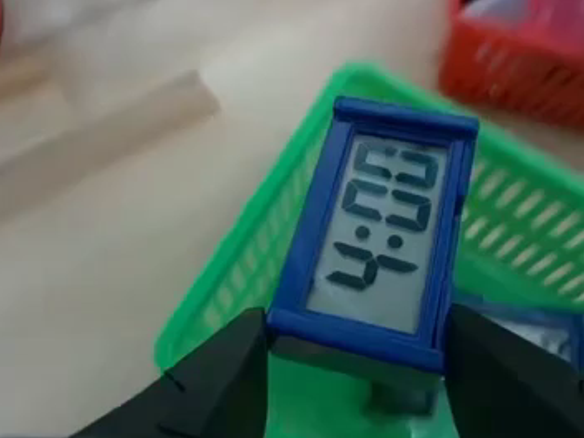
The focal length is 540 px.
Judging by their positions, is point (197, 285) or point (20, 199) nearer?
point (197, 285)

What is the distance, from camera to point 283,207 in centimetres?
16.6

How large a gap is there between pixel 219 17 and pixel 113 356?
0.149 m

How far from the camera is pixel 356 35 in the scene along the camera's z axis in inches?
9.53

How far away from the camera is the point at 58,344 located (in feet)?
0.614

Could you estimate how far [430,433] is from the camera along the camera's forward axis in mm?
183

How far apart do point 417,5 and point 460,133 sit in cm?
15.4

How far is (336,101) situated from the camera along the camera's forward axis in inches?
4.94

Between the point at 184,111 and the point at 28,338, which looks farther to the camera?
the point at 184,111

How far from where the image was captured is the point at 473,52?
20.2cm

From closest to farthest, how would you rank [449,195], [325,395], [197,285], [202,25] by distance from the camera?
[449,195] < [197,285] < [325,395] < [202,25]

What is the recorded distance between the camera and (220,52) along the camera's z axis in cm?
23.3

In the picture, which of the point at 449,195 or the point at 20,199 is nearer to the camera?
the point at 449,195

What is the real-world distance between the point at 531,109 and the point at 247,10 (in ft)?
0.434

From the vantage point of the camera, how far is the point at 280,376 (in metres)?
0.186

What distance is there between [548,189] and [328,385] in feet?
0.323

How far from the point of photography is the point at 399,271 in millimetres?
108

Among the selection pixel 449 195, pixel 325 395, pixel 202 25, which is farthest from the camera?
pixel 202 25

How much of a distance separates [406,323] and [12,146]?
0.577ft

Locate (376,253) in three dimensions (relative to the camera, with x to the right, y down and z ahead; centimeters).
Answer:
(1.7, 0.7, 11.0)

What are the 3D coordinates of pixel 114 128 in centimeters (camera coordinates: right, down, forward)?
(-7.0, -3.6, 21.7)

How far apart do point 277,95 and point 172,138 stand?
0.047 m

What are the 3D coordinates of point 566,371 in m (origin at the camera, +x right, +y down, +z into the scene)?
(0.039, 0.022, 0.074)
